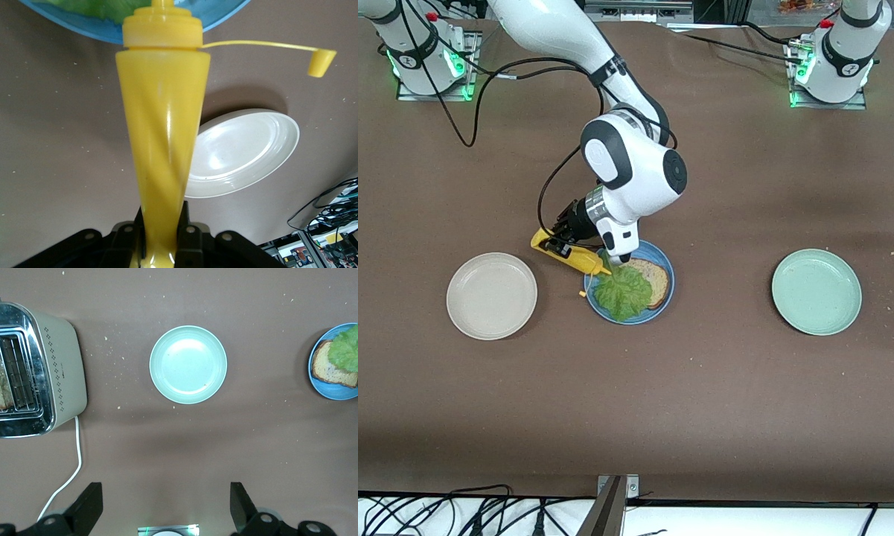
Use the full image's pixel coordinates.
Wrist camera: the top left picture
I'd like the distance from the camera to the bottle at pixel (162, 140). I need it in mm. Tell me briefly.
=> Roughly 98 mm.
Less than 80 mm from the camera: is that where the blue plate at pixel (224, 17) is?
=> nope
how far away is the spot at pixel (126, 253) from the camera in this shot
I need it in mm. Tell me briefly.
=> 92 mm, roughly.
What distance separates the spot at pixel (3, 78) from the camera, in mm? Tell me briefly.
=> It's roughly 173 mm from the lens.
